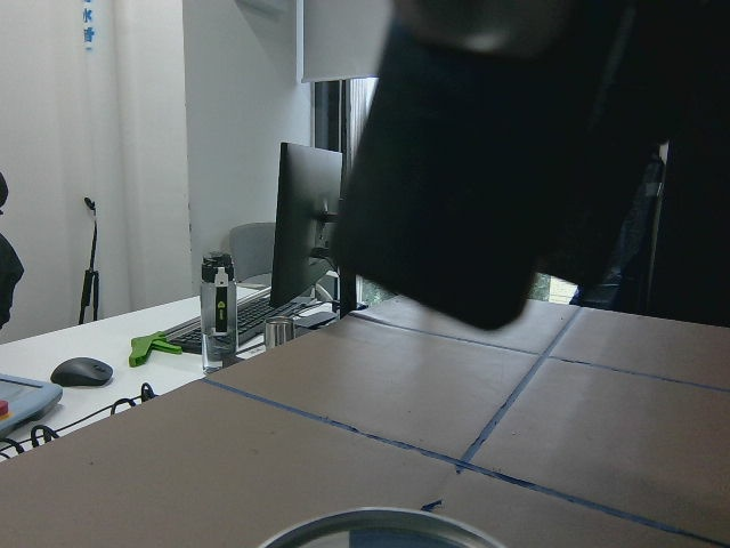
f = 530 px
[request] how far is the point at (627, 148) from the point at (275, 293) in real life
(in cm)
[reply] About 92.9 centimeters
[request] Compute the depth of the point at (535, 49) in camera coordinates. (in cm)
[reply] About 10.2 centimeters
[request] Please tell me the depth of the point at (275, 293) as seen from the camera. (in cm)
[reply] About 101.7 centimeters
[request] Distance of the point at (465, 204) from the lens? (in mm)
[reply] About 113 millimeters
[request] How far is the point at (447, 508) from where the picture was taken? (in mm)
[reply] About 488 millimeters
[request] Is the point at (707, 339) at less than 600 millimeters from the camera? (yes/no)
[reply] No
